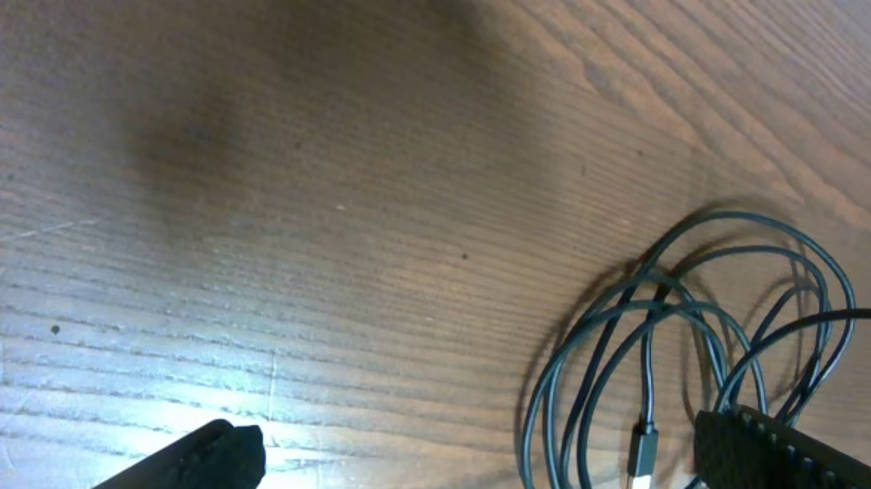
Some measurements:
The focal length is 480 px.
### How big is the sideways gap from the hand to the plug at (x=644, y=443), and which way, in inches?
Roughly 3.8 in right for the plug at (x=644, y=443).

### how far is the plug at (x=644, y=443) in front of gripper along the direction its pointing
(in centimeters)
12.9 cm along the approach axis.

